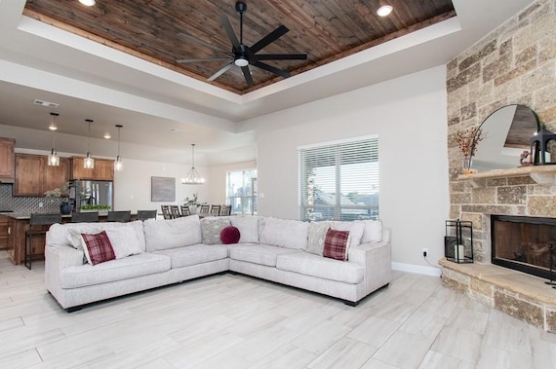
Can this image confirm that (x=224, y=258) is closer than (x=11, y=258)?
Yes

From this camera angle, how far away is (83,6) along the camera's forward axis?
11.0 feet

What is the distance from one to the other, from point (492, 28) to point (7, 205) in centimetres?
1010

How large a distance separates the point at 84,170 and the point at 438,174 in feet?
27.7

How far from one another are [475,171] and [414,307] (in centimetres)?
184

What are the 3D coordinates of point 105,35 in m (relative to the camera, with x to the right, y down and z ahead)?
(-2.29, -1.98, 3.93)

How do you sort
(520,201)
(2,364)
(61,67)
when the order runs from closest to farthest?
(2,364)
(520,201)
(61,67)

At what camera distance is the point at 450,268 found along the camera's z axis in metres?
3.73

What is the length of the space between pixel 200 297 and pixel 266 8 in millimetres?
3442

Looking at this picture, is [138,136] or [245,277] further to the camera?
[138,136]

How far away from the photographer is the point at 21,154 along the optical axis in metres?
7.22

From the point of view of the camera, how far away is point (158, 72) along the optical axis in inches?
181

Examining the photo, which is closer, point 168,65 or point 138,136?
point 168,65

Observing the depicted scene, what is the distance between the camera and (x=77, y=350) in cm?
220

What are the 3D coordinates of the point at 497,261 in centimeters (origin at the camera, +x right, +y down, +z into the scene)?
(270, 95, 368)

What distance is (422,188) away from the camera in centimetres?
457

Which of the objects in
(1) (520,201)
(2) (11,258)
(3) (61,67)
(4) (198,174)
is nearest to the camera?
(1) (520,201)

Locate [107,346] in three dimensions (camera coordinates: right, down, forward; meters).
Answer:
(-1.35, 1.28, 2.28)

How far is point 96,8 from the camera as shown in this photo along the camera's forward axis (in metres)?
3.39

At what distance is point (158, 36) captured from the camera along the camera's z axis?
13.0 feet

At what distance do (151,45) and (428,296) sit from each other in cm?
489

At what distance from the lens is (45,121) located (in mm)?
5936

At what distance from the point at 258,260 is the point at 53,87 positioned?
400 cm
